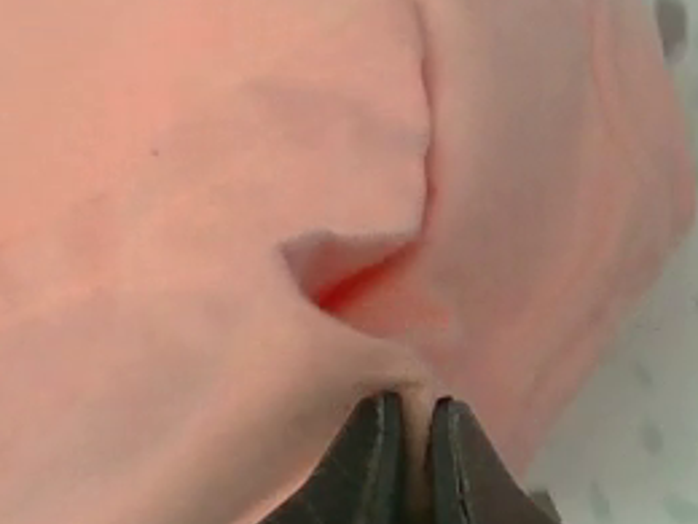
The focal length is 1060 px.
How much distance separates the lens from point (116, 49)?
364mm

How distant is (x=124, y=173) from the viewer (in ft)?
1.161

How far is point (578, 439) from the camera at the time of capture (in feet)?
1.187

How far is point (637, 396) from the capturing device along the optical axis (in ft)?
1.171

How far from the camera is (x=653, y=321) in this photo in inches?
14.19

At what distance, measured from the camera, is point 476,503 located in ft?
0.333

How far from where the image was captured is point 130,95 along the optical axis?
1.177 feet

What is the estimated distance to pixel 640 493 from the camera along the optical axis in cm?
35.0

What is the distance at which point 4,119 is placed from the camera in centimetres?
37.6
